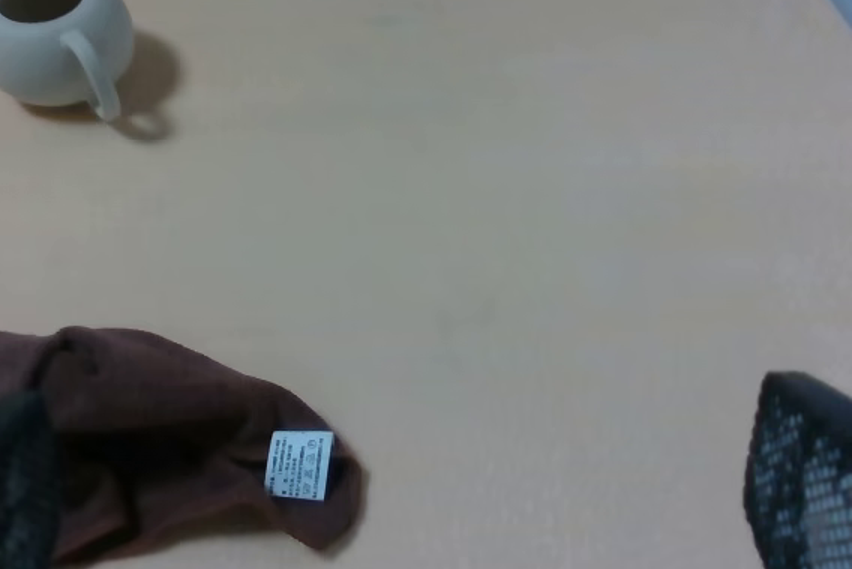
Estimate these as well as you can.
For the jug to reach the cloth @ x=140, y=439, which vertical direction in the image does it need to move? Answer: Down
From the camera's view, is the cloth @ x=140, y=439 to the right of my hand? Reply YES or NO. Answer: NO
to avoid bumping into the jug, should the gripper go left or right? Answer: Right
